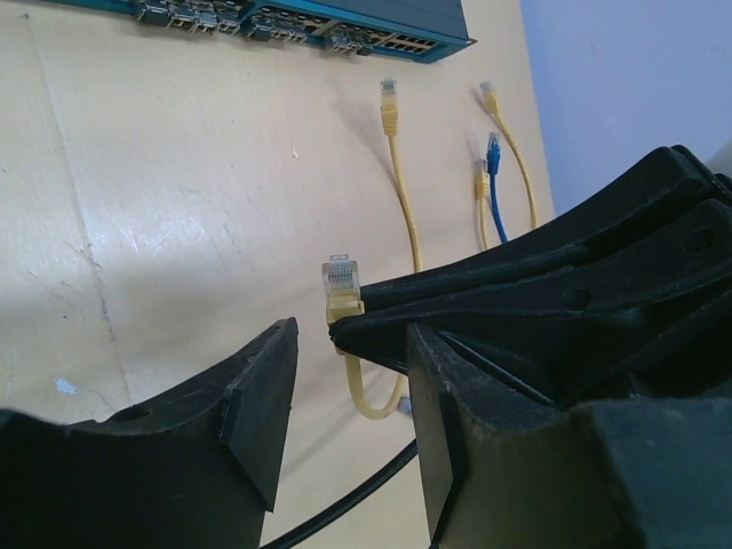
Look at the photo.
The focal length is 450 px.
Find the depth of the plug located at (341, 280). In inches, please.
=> Approximately 5.9 inches.
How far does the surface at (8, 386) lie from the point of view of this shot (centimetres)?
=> Approximately 18.5 centimetres.
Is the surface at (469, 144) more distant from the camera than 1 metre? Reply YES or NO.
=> NO.
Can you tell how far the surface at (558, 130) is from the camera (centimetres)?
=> Approximately 63.6 centimetres.
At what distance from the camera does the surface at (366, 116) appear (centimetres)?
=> Approximately 35.9 centimetres.
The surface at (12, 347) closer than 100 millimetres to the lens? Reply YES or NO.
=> NO.
